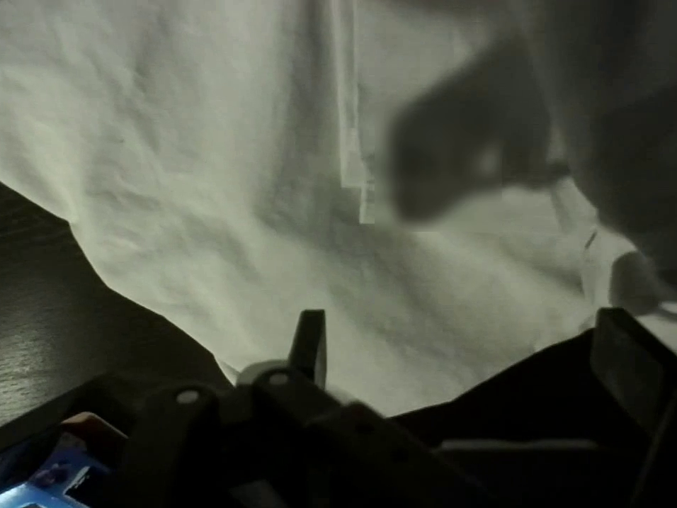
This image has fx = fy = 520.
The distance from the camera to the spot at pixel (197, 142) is 7.7 inches.
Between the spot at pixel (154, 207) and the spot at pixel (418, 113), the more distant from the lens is the spot at pixel (154, 207).
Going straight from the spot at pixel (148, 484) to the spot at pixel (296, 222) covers 5.6 inches.
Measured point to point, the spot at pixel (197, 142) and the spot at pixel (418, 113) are 3.2 inches apart.
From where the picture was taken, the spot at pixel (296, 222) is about 8.6 inches away.
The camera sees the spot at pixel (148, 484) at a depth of 3.4 inches.
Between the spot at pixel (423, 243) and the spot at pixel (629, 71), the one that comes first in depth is the spot at pixel (629, 71).
